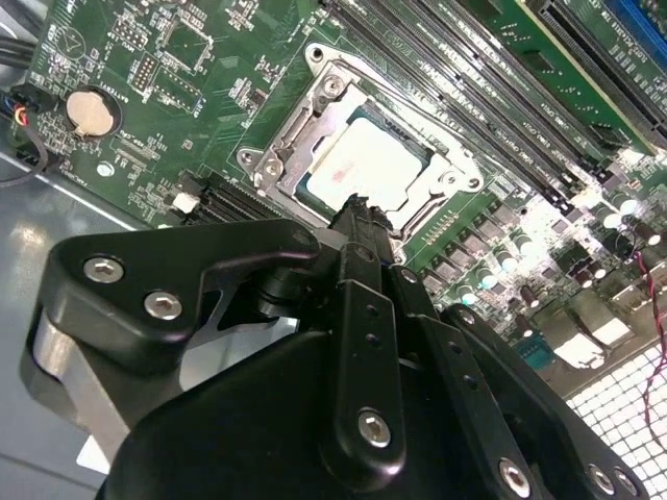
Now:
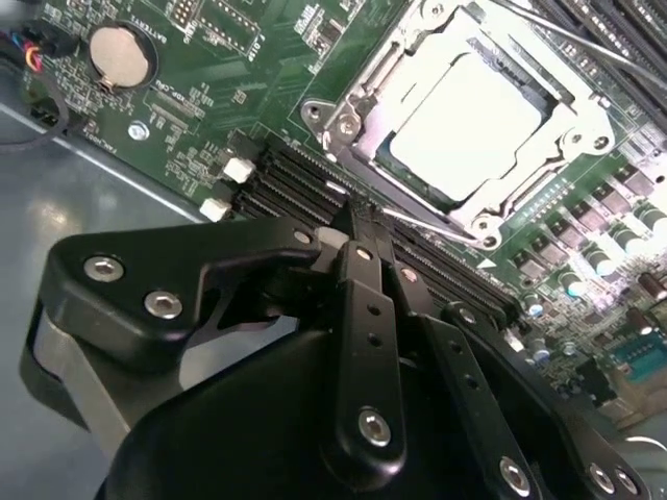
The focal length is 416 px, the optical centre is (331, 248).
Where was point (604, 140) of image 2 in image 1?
[476, 181]
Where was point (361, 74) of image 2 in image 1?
[281, 129]
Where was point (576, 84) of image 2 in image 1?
[448, 140]
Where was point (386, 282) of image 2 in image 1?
on the gripper
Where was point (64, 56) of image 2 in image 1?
[45, 111]
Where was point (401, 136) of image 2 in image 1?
[315, 177]
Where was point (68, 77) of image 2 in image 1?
[48, 126]
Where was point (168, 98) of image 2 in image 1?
[130, 144]
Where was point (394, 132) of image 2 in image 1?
[310, 174]
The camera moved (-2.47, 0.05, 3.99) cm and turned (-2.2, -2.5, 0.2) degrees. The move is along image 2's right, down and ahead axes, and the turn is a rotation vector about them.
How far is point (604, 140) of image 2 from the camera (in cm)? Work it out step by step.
Same point in image 1: (476, 181)
Lens distortion: small
Corrected for the turn = (476, 181) rotated by (2.2, 2.5, -0.2) degrees = (498, 163)
Shift in x = 498 - 604 = -106 px
Pixels from centre = 498 - 331 = 167 px
Depth = (focal length * move right - pixels from centre * move ahead) / shift = (416 * (-2.47) - 167 * 3.99) / (-106) = (-1027.52 - 666.33) / (-106) = -1693.85 / (-106) = 16.0 cm
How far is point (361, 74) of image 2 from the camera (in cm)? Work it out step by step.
Same point in image 1: (281, 129)
Lens distortion: small
Corrected for the turn = (281, 129) rotated by (2.2, 2.5, -0.2) degrees = (298, 112)
Shift in x = 298 - 361 = -63 px
Pixels from centre = 298 - 331 = -33 px
Depth = (focal length * move right - pixels from centre * move ahead) / shift = (416 * (-2.47) - (-33) * 3.99) / (-63) = (-1027.52 - (-131.67)) / (-63) = -895.85 / (-63) = 14.2 cm
